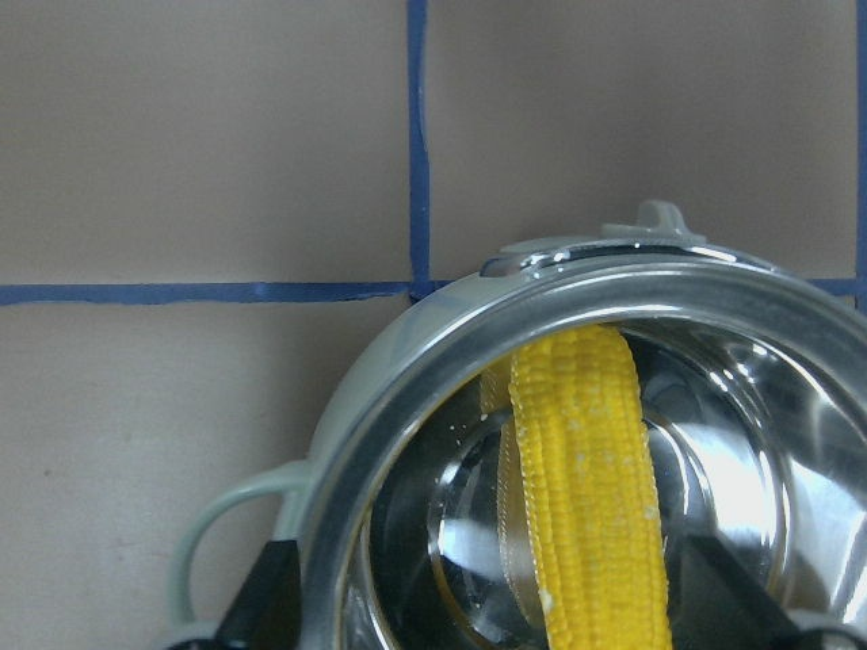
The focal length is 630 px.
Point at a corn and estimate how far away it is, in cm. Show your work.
Location: (591, 501)
Endpoints: (524, 501), (653, 483)
Apparent span = sqrt((653 - 524)^2 + (501 - 483)^2) = 130 px
Actual span: about 5.5 cm
Distance = focal length * actual span / apparent span = 630 * 5.5 / 130 = 26.7 cm
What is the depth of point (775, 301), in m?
0.219
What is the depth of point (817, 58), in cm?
36.5
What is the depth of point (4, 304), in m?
0.322
